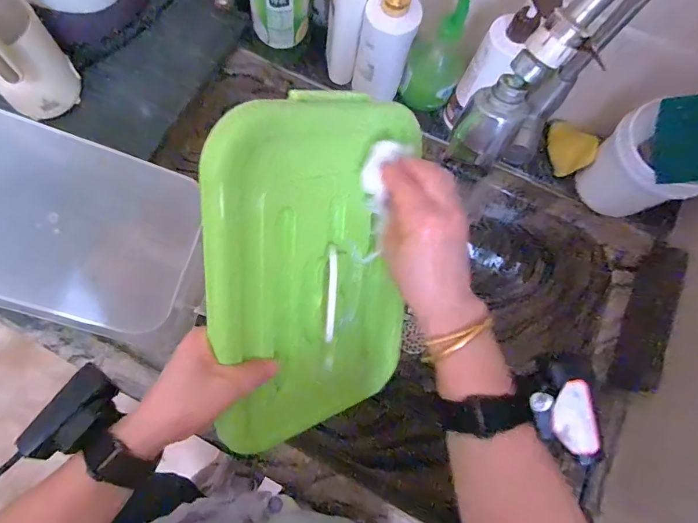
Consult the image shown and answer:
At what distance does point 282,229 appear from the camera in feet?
0.993

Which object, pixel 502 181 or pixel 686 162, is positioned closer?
pixel 686 162

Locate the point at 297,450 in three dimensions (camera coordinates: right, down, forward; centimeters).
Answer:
(-6.5, 23.4, 48.9)

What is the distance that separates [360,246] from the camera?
380 millimetres

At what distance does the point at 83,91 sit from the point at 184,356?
1.728 ft

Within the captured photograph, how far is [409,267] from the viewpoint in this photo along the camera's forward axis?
0.316 metres

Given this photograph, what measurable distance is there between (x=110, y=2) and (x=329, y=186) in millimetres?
529

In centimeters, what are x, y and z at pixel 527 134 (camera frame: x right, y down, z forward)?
(24.5, -17.8, 59.2)

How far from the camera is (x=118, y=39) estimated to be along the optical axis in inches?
23.20

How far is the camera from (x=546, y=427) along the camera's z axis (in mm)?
285

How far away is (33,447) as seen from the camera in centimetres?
25.8

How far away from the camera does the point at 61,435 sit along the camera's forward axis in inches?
10.60

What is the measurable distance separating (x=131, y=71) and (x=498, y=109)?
0.593 metres

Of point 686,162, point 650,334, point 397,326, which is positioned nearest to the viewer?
point 397,326

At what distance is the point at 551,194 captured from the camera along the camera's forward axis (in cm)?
66.4

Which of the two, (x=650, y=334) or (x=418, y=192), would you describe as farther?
(x=650, y=334)

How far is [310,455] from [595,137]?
603 mm

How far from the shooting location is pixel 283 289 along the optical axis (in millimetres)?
326

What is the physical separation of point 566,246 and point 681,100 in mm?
244

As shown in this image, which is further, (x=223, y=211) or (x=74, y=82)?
(x=74, y=82)

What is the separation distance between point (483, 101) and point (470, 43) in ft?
1.009

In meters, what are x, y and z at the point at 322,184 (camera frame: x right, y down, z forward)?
(-0.022, -0.061, 0.318)

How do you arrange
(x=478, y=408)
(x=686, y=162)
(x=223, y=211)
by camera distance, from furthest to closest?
1. (x=686, y=162)
2. (x=478, y=408)
3. (x=223, y=211)
